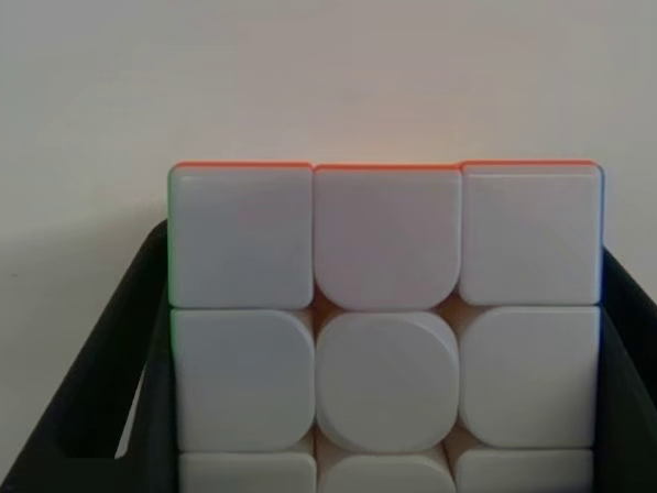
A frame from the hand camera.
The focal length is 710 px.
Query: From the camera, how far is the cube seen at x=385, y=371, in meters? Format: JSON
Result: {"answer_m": 0.101}
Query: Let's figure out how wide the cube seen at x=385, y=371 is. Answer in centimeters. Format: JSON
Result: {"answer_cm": 2.0}
